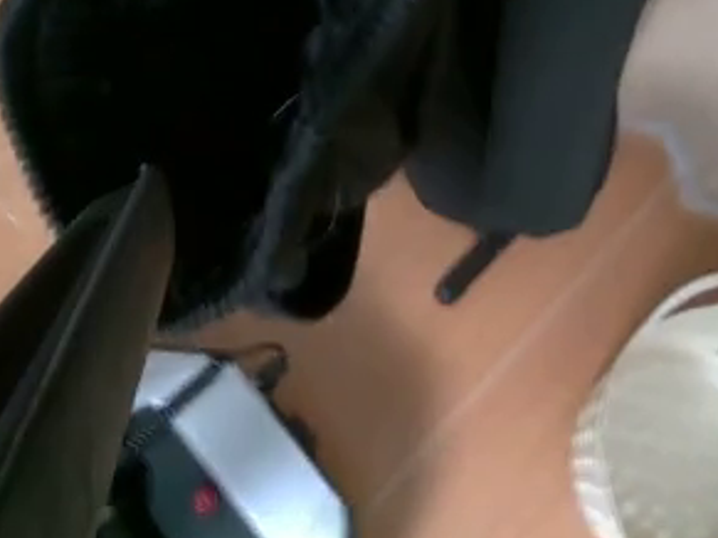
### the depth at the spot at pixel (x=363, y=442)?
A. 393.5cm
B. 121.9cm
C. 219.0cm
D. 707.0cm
B. 121.9cm

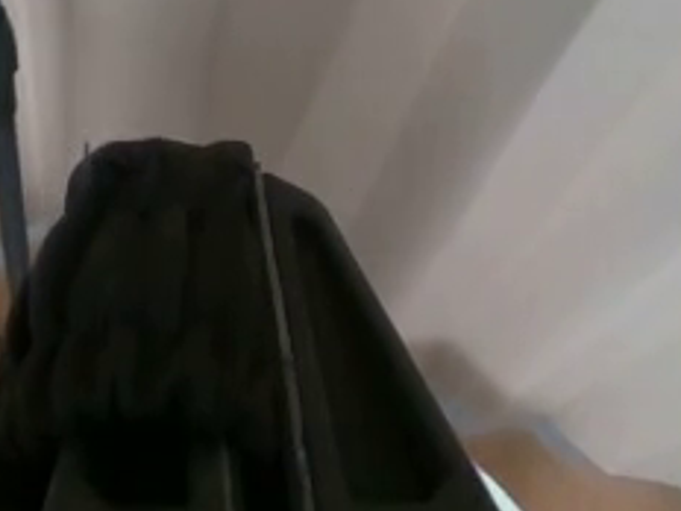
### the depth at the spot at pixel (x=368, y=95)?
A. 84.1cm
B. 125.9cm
A. 84.1cm

